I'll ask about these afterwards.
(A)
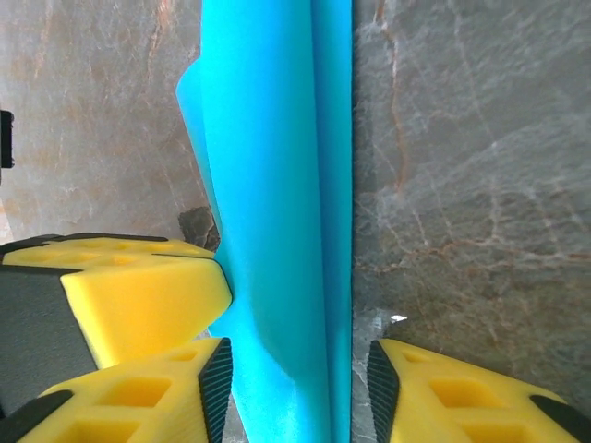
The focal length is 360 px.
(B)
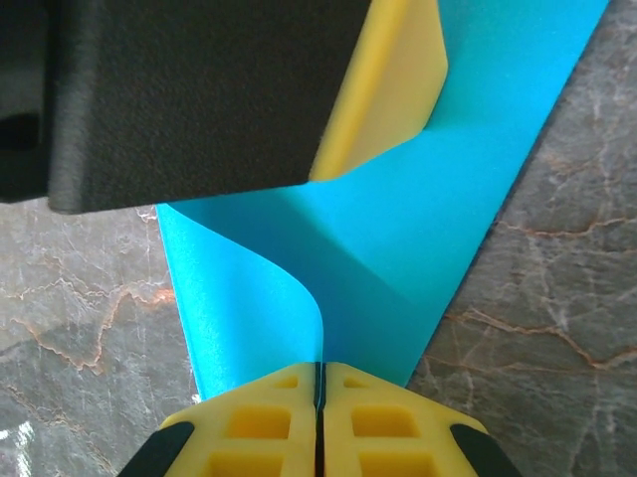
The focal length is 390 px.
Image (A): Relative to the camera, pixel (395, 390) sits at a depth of 7.3 cm.
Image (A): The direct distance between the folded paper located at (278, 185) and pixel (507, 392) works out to 6.0 cm.
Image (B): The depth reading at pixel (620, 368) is 6.8 cm.
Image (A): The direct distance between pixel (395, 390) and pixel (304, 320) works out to 2.7 cm.
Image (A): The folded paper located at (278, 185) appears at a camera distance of 8.2 cm.
